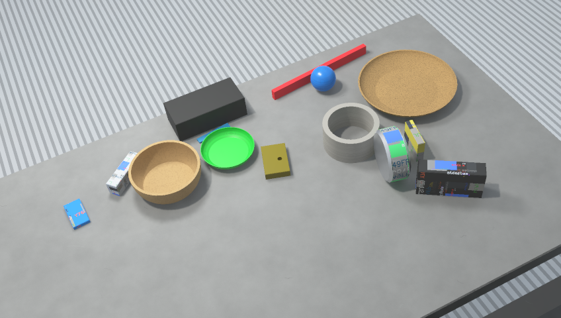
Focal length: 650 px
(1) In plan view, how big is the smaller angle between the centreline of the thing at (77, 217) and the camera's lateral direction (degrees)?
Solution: 60°.
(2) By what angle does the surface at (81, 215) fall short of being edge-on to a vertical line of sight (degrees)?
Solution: 90°.
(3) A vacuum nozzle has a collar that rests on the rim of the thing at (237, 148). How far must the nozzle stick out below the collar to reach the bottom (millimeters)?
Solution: 14 mm.
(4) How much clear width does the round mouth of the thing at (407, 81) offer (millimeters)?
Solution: 168 mm.
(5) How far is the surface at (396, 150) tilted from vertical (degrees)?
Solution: 56°.
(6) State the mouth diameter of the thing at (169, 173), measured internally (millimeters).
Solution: 108 mm.
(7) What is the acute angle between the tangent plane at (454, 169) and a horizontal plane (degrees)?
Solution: 0°.
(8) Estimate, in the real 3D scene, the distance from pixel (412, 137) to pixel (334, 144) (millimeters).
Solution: 127 mm.
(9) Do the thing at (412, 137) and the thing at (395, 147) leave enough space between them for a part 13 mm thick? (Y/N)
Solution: Y.
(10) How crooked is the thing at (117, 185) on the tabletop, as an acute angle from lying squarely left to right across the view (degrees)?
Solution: 67°.
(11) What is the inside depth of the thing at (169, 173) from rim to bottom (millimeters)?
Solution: 37 mm.
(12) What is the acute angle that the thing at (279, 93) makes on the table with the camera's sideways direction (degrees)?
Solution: 33°.
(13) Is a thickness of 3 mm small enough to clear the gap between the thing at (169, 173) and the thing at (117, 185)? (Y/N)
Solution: Y.
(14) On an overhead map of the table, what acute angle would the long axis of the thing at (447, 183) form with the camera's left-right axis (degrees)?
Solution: 8°.
